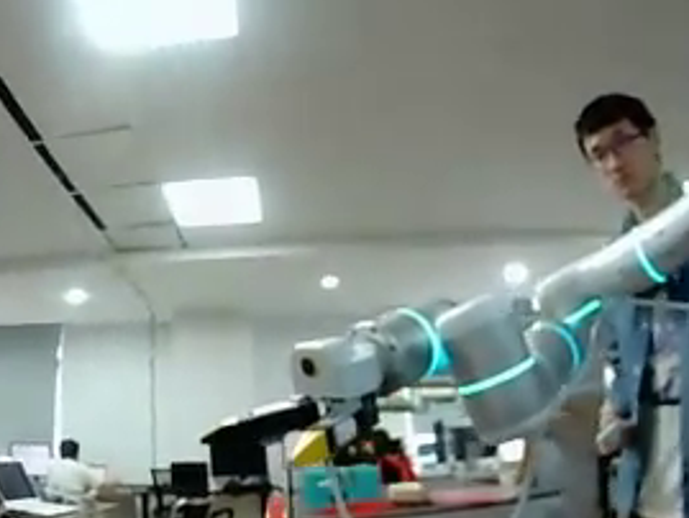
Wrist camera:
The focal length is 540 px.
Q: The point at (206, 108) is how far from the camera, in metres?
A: It's 2.573 metres away.
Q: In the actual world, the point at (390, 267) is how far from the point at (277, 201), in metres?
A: Just about 1.398 metres.
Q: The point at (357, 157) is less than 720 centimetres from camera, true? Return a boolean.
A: true
